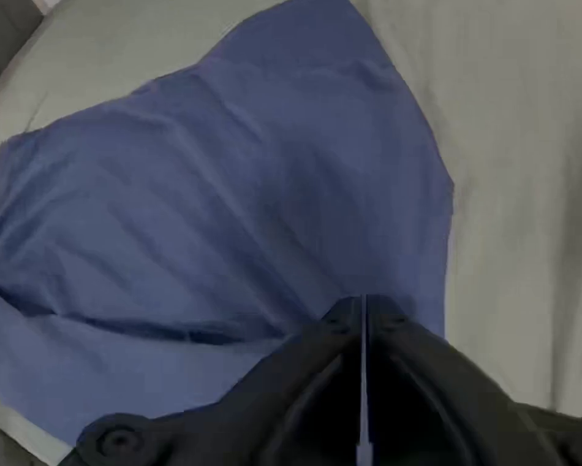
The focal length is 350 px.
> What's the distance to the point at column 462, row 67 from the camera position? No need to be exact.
About 0.24 m.
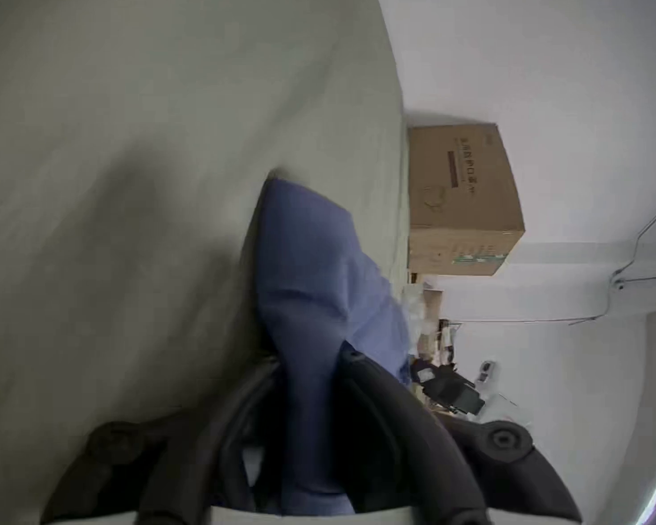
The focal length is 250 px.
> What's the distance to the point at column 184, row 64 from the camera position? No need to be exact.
About 0.05 m.
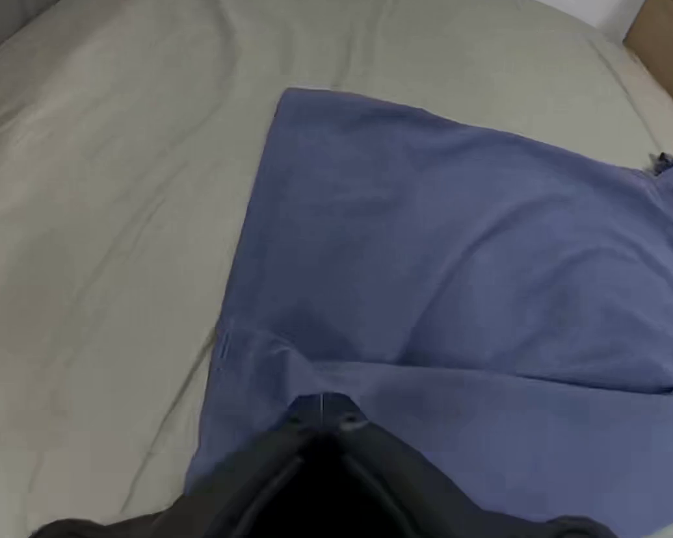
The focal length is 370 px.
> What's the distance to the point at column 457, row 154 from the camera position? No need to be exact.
About 0.29 m.
